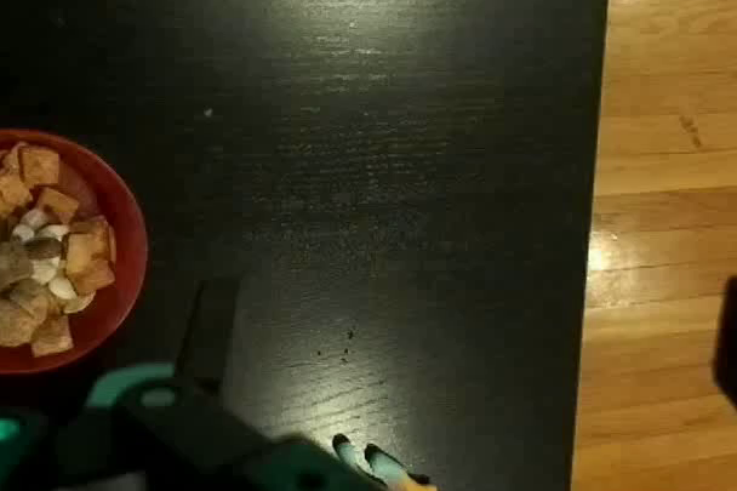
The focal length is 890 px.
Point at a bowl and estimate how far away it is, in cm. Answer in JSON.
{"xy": [92, 182], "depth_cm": 45.7}
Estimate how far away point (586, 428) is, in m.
1.53
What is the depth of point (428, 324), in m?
0.54
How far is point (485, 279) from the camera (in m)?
0.54
